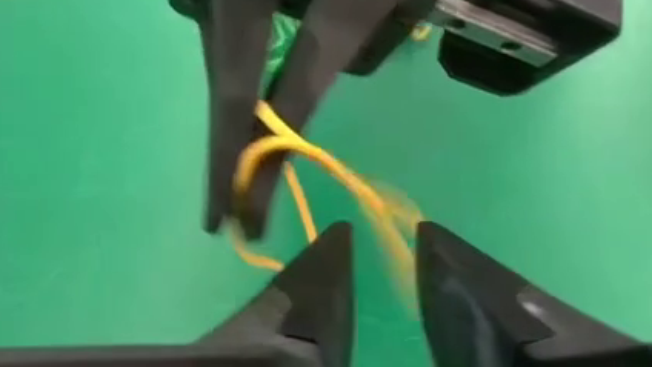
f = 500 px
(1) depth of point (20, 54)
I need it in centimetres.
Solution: 30.6
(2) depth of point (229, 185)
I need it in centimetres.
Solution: 11.6
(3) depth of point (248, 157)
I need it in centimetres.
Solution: 11.7
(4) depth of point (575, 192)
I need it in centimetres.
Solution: 27.3
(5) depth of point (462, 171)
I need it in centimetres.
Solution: 27.6
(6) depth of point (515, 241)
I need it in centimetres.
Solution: 25.3
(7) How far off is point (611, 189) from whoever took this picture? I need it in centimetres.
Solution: 27.6
